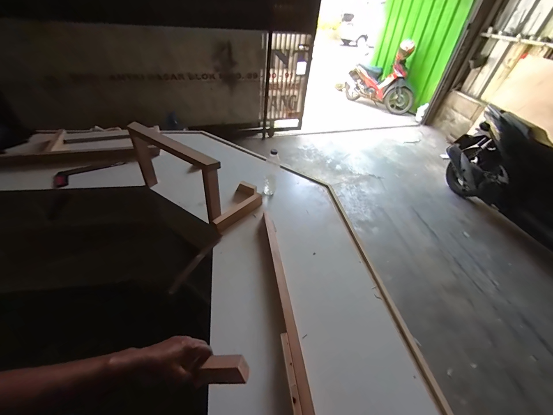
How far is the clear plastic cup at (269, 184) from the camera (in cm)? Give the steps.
Endpoints: (271, 174), (268, 196)
Physical size: about 10.4 cm
Size in the image = sqrt((271 - 268)^2 + (196 - 174)^2) = 22 px
Focal length: about 250 px
Distance from the camera = focal length * physical size / size in the image = 250 * 10.4 / 22 = 118.2 cm
